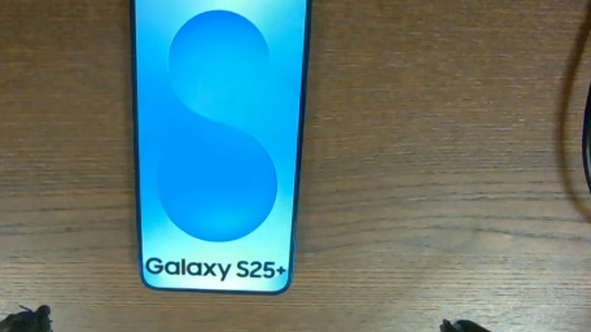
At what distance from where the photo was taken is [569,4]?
0.205 metres

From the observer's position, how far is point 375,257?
0.220m

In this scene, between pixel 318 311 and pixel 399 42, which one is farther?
pixel 318 311

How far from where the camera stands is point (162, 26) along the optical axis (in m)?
0.178

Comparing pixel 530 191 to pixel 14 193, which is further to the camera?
pixel 530 191

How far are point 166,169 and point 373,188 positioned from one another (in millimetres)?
101

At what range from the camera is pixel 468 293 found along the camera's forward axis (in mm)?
230

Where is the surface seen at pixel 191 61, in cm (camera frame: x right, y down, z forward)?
(-4.6, -4.5, 18.2)

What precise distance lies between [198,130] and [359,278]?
0.368ft

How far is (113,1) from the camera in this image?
180 mm

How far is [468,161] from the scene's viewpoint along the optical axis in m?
0.215

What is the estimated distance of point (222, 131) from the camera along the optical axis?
189 millimetres

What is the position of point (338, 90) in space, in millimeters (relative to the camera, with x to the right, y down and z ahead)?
(19, -35, 200)

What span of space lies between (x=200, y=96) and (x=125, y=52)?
0.040 meters

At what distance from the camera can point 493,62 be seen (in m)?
0.206

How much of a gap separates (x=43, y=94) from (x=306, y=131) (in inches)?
4.83

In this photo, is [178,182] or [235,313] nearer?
[178,182]

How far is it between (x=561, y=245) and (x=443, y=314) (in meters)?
0.070

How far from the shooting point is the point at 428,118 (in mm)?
208

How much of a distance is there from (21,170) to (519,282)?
26.0 cm

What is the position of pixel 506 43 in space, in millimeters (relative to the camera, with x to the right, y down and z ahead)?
(95, -56, 205)
